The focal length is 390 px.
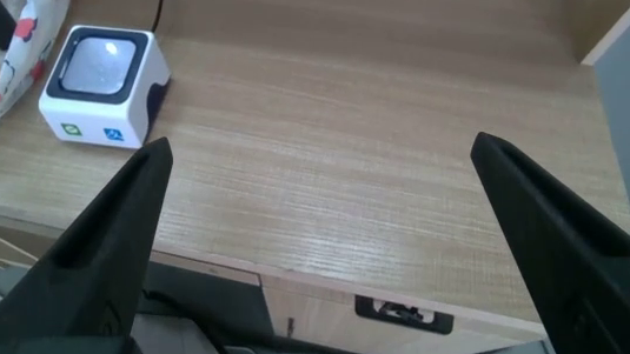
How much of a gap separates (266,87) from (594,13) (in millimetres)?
420

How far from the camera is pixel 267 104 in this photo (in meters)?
0.44

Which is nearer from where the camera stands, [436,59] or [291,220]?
[291,220]

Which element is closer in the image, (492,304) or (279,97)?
(492,304)

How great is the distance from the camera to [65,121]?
369mm

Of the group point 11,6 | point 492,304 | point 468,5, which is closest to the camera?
point 492,304

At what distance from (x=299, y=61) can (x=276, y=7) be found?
11.1 cm

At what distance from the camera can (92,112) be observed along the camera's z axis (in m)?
0.36

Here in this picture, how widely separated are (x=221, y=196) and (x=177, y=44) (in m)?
0.23

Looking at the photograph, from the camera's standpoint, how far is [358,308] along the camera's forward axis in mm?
425

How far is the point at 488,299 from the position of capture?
35.3cm

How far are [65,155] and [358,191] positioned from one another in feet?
1.02

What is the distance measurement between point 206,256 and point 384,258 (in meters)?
0.17

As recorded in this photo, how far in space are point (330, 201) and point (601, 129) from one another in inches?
12.95

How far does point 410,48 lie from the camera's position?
50.5 cm

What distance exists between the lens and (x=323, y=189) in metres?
0.39

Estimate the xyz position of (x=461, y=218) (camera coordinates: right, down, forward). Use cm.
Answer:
(14.2, 4.0, 38.9)

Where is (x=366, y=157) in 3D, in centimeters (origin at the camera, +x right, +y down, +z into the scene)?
(5.5, -2.1, 41.6)

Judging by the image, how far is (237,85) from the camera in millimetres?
454

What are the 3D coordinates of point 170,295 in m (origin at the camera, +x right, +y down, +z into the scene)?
(-0.385, 0.317, 1.011)

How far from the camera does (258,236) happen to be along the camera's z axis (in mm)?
364

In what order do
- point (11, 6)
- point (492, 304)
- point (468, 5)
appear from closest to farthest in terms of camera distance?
point (492, 304)
point (11, 6)
point (468, 5)
